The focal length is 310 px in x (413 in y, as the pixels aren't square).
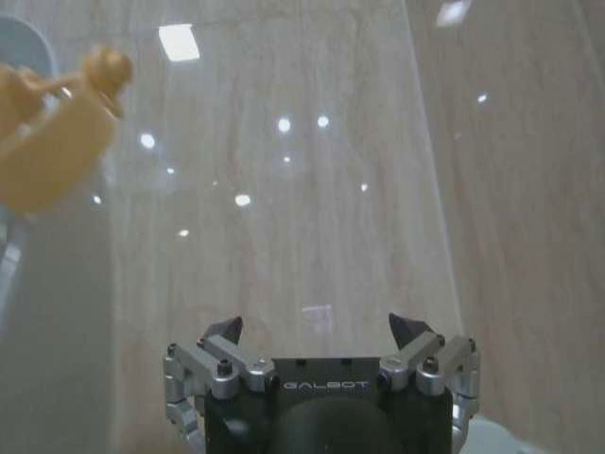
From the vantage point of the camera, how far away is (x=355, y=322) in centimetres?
52.6

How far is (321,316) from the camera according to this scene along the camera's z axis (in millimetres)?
527
